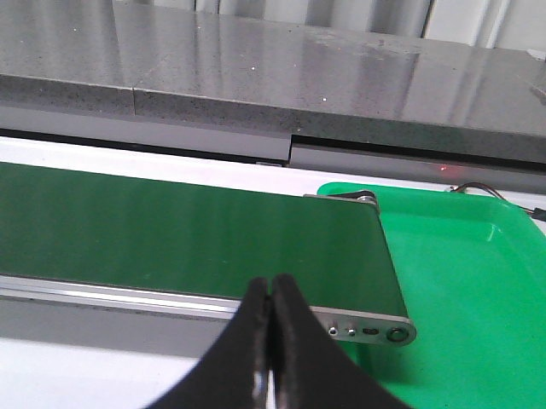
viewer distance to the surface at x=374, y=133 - 58cm
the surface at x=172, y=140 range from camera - 61cm
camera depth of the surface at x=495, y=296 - 43cm
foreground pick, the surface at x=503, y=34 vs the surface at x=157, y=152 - the surface at x=157, y=152
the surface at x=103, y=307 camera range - 31cm
